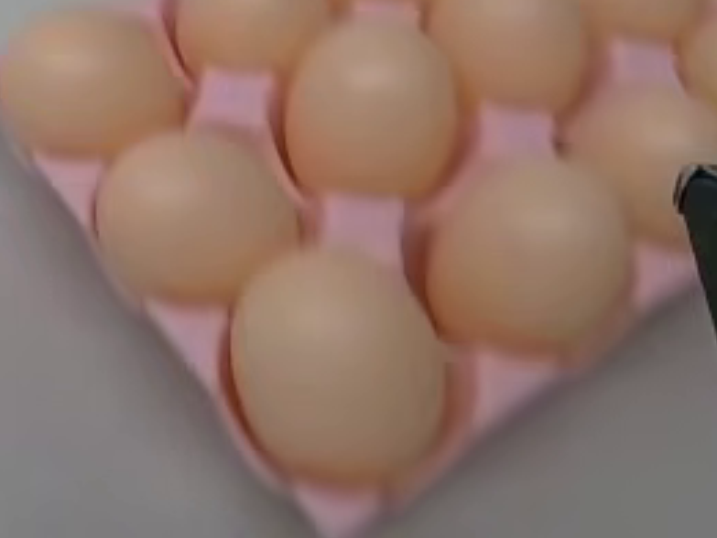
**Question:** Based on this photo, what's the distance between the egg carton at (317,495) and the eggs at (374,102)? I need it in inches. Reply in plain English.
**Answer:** The distance is about 3.3 inches.

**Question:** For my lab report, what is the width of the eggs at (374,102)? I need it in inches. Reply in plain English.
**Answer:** 1.5 inches, roughly.

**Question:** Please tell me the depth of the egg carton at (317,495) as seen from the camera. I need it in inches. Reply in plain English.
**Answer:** Approximately 7.5 inches.

